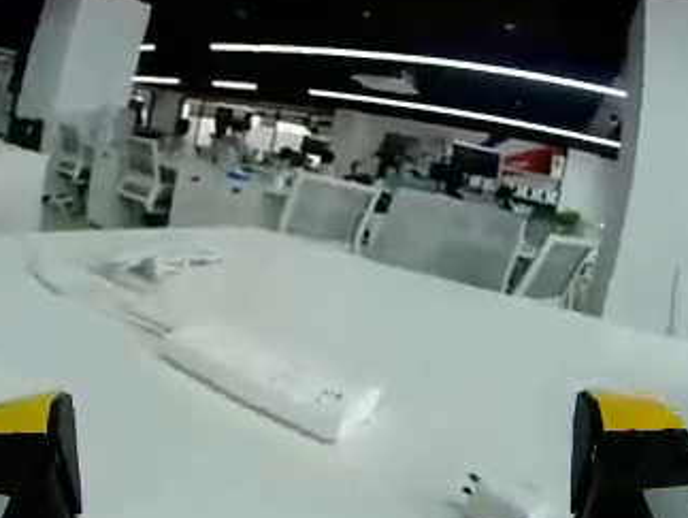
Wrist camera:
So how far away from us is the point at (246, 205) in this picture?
2.933 m
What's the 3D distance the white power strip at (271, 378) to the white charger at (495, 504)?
0.213 m
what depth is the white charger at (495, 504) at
0.254 m
